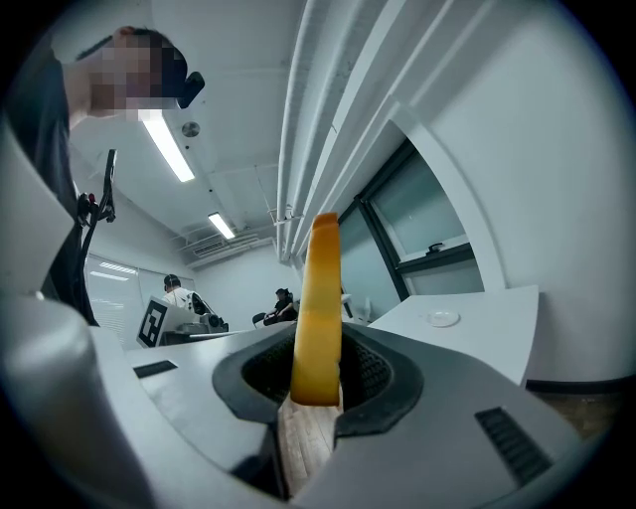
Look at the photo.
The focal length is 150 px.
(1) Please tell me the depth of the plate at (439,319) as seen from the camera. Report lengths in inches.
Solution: Somewhere near 20.5 inches.
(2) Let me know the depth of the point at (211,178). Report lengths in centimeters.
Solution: Depth: 205.4 centimeters.
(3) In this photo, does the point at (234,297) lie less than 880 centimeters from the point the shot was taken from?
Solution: Yep
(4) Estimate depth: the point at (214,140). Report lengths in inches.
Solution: Around 58.6 inches.
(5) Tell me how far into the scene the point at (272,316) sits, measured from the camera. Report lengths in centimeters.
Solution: It's about 356.5 centimeters away.
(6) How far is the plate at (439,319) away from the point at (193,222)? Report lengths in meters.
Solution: approx 4.305 meters
